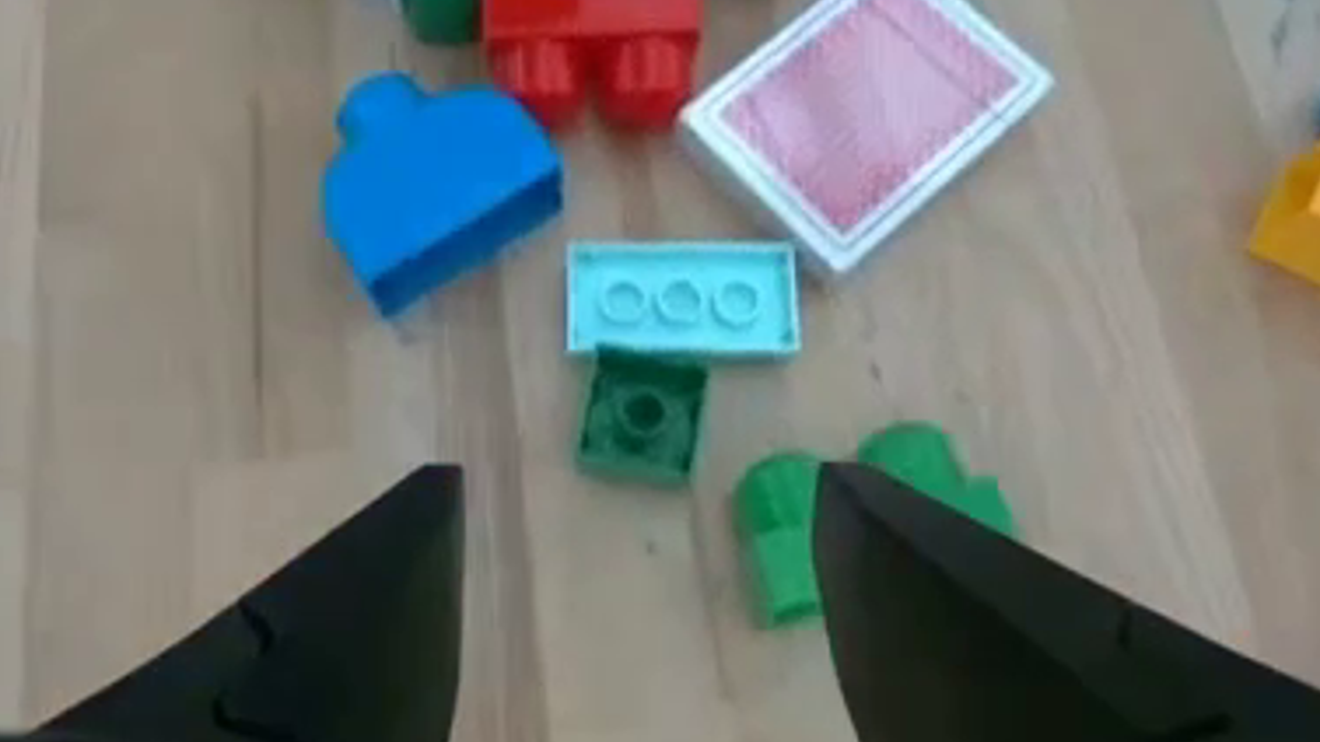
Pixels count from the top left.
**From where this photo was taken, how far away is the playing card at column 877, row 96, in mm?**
Depth: 327 millimetres.

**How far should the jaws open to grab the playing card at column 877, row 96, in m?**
About 0.064 metres across.

